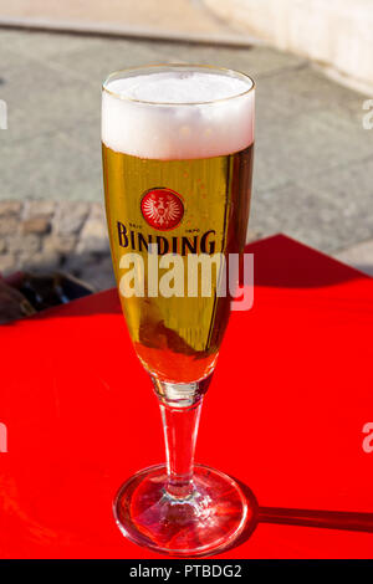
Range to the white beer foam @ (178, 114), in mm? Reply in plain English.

The z-distance from the camera to the white beer foam @ (178, 114) is 540mm.

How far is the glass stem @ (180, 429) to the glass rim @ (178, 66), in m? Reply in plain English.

The vector from the glass stem @ (180, 429) to the glass rim @ (178, 66) has a length of 0.171m.

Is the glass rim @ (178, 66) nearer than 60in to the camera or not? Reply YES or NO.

YES

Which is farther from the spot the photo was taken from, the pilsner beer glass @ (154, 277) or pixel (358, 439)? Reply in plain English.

Of the pilsner beer glass @ (154, 277) and pixel (358, 439), the camera is farther from pixel (358, 439).

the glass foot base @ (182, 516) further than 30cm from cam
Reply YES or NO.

YES

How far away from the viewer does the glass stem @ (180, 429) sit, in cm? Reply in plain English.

Measured from the camera, the glass stem @ (180, 429) is 60.0cm away.

